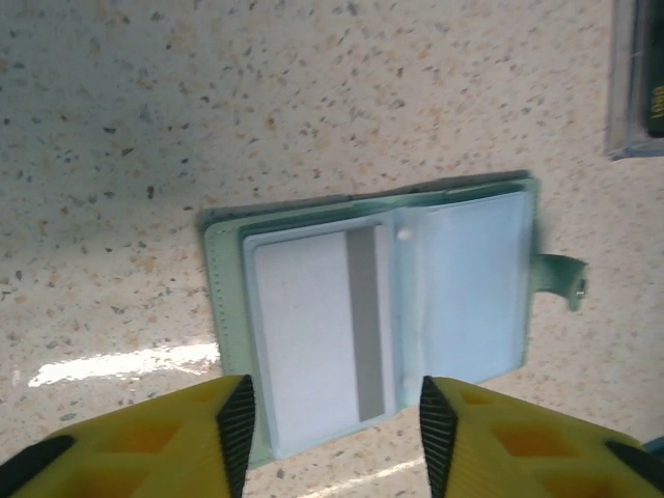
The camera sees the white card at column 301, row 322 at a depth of 15.5cm.
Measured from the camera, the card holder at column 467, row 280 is 18.2cm away.
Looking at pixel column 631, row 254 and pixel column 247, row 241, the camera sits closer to pixel column 247, row 241.
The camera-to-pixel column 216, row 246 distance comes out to 14.4cm.
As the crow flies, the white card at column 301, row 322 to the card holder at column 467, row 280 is 7.9cm.
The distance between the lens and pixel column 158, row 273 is 13.9cm.
